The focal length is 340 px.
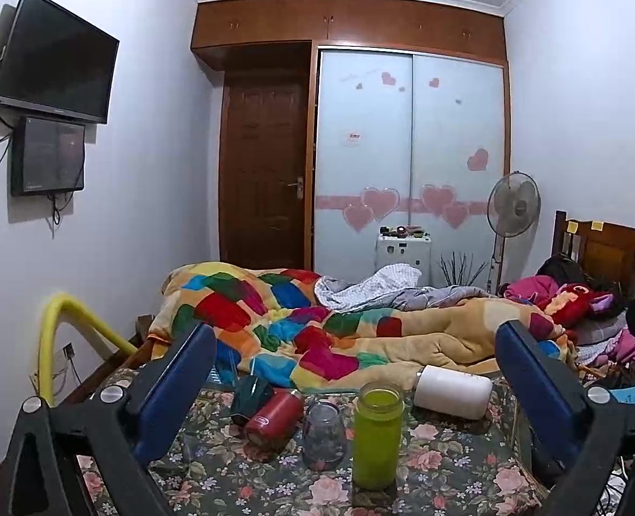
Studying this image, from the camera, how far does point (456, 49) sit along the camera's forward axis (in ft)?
6.742

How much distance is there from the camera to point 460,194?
233.5 centimetres

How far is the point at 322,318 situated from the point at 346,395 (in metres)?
0.537

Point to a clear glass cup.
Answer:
[324, 435]

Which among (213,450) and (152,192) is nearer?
(213,450)

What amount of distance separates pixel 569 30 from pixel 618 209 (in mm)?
1112

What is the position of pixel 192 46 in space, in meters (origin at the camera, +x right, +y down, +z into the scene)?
(-1.069, -1.658, 2.177)

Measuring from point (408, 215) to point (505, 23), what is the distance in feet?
6.134

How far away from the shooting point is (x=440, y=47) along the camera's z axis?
6.771 ft

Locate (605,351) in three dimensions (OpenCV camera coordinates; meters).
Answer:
(1.094, 0.402, 0.906)

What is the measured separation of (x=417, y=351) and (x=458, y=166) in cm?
184.2

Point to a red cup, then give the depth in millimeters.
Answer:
(274, 417), 511 millimeters

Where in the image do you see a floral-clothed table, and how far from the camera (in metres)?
(269, 503), 0.386 metres

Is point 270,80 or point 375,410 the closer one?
point 375,410

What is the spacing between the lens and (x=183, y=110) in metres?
2.303

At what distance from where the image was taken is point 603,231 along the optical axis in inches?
45.76

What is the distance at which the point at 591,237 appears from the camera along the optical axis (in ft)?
4.124

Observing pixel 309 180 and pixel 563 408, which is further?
pixel 309 180

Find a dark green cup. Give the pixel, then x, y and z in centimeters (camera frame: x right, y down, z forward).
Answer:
(251,393), at (-12.3, 24.4, 56.1)

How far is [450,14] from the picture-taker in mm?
1981

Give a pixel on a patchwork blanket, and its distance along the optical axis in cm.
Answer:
[301, 318], 116.5 cm

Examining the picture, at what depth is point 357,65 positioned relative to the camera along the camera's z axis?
2191 millimetres

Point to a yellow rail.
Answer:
[47,337]
